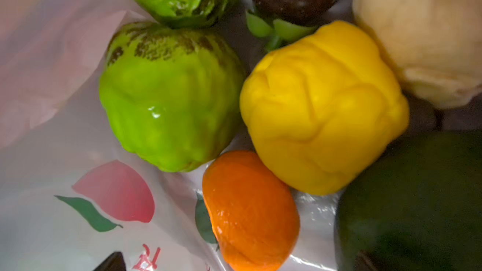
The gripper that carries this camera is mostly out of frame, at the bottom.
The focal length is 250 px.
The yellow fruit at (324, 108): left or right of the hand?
right

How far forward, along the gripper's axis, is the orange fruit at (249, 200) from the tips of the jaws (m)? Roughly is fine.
0.03 m

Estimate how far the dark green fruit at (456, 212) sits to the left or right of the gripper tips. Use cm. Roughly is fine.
7 cm to the right

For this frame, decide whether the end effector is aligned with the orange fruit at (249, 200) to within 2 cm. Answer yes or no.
yes

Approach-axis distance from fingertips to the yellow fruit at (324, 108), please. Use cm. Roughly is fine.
2 cm

